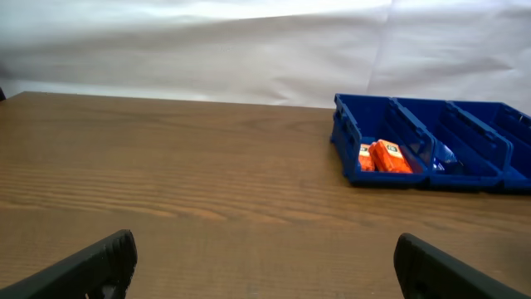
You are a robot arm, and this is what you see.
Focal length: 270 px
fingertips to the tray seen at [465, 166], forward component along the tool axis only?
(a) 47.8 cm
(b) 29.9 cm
(b)
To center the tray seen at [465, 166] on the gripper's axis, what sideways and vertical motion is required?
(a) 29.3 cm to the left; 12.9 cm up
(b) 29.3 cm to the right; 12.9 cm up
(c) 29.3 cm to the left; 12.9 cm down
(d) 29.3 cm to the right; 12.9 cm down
(d)
